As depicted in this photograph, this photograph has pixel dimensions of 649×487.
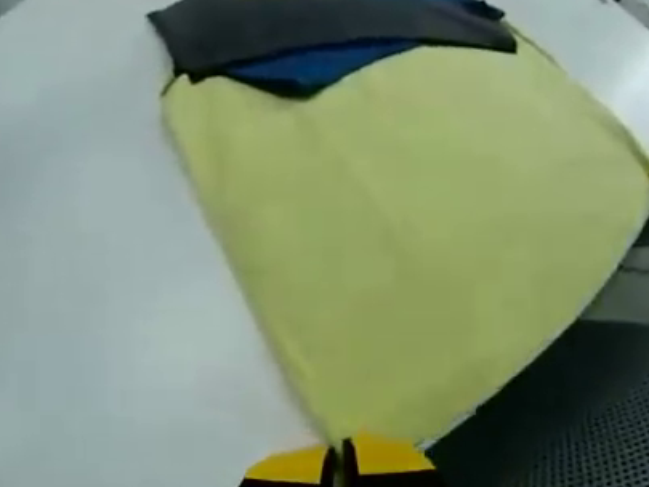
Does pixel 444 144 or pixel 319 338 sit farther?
pixel 444 144

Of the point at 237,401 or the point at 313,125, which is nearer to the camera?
the point at 237,401

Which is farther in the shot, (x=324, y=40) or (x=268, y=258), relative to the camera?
(x=324, y=40)

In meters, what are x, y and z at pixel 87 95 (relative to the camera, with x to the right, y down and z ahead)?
(-0.181, -0.122, 0.199)

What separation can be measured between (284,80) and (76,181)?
5.51 inches

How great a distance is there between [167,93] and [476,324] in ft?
0.735

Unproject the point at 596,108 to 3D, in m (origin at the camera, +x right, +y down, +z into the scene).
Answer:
(0.265, -0.145, 0.237)

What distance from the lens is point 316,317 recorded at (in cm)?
13.5

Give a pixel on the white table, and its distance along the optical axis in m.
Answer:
(66,271), 0.138 m

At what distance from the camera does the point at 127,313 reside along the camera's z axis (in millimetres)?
131

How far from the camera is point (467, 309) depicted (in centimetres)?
14.0

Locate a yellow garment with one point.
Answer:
[417,207]

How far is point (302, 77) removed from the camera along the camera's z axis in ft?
0.638

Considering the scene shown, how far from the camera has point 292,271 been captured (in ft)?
0.468

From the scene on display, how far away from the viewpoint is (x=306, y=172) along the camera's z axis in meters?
0.166

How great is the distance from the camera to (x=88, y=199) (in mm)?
156

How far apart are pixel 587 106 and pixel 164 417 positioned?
0.394 m

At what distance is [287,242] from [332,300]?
32mm

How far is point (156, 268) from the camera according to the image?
0.141 m
